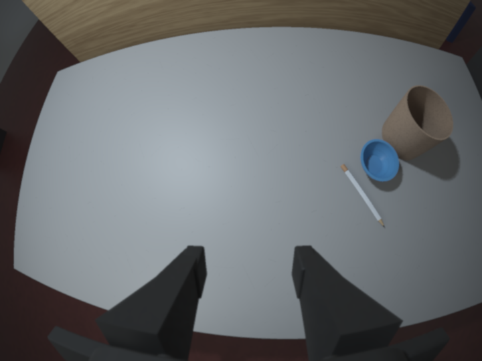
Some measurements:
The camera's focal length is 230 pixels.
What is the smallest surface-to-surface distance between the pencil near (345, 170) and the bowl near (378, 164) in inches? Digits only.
0.9
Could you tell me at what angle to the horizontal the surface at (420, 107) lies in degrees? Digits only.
89
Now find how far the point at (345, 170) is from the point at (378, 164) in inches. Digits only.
2.9
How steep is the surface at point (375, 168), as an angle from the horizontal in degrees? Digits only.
0
